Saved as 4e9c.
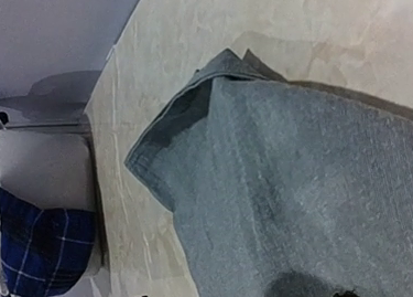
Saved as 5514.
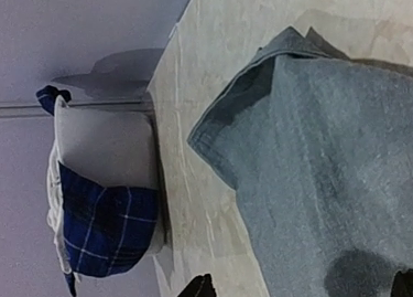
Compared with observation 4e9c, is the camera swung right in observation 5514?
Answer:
No.
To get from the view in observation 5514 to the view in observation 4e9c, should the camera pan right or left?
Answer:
Right.
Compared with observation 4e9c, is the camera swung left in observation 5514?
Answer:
Yes.
